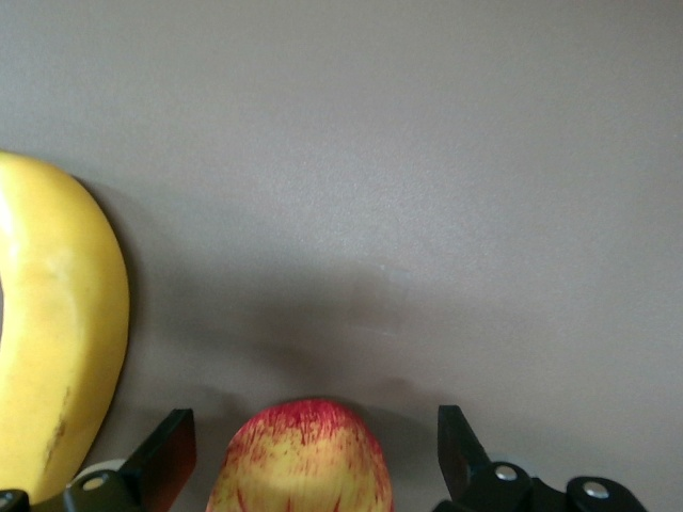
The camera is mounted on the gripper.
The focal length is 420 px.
Compared to the banana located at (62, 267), is the apple more to the left or to the right in this photo?
right
Moving the apple toward the banana: up or down, as seen in the picture?
up
